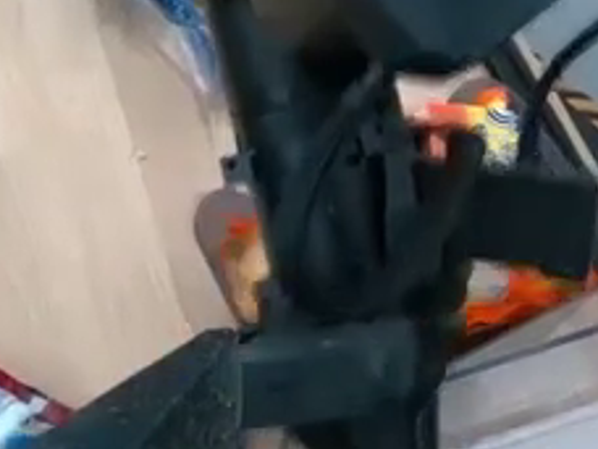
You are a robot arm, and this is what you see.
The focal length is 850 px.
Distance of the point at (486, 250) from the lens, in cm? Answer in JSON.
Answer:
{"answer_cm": 28}
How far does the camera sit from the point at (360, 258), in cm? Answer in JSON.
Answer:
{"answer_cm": 27}
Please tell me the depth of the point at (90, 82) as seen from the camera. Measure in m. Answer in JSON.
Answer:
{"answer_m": 0.58}
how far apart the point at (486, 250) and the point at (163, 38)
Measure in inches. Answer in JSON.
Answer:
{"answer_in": 15}
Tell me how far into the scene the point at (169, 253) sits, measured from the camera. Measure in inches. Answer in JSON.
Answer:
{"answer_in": 21}
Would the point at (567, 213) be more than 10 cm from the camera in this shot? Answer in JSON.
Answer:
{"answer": true}
